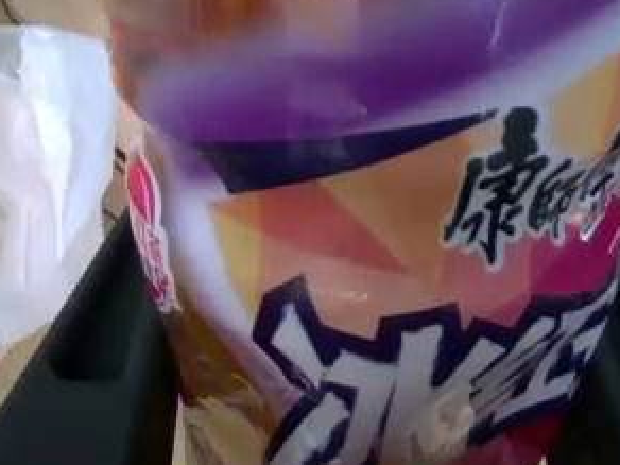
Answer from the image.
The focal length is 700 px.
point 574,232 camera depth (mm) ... 71
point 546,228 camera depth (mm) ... 69
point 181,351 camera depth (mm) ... 86
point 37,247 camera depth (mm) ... 294
